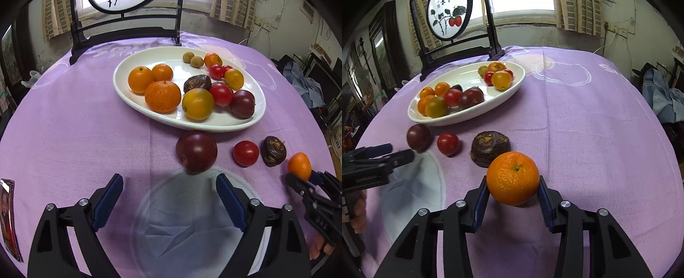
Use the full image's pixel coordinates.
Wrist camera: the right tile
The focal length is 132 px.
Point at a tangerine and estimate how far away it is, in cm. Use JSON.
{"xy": [513, 177], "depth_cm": 9.5}
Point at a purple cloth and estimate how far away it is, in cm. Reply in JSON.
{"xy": [588, 139], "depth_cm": 14.9}
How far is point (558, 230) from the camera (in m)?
0.063
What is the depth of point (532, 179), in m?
0.098
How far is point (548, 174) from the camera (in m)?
0.133
